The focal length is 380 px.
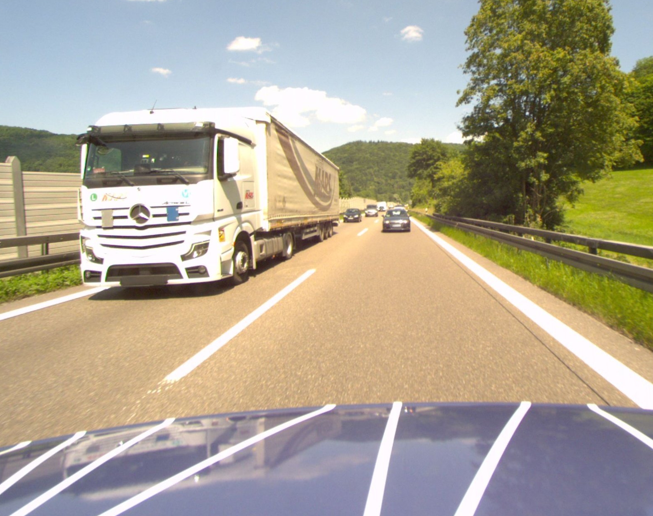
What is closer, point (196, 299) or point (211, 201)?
point (211, 201)

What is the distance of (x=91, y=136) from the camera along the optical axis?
7501 mm

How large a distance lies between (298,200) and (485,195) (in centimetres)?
1158

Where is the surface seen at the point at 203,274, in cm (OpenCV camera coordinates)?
(-204, 25, 722)

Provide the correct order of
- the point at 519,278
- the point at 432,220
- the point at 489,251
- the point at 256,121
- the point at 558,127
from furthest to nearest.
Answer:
the point at 432,220, the point at 558,127, the point at 489,251, the point at 256,121, the point at 519,278

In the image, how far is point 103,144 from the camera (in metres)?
7.41

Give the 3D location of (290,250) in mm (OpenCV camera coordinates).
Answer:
(-1006, -271, 12407)

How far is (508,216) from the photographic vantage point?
62.1ft

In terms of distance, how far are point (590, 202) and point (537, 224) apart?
4158 cm

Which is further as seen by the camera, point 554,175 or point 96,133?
point 554,175

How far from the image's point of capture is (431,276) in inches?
341

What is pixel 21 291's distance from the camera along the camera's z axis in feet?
28.5

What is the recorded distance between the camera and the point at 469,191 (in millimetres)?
23372

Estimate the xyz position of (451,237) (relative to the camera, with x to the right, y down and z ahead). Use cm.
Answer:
(609, -97, 1754)

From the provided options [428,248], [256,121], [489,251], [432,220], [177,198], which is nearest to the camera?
[177,198]

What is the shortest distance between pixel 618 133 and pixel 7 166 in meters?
22.1

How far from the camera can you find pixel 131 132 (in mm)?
7492

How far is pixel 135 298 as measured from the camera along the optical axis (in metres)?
8.24

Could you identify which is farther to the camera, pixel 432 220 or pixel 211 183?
pixel 432 220

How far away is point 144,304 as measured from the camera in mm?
7940

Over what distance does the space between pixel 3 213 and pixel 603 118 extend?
21.0 metres

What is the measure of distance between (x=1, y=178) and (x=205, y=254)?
788 centimetres

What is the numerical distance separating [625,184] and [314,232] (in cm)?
6590
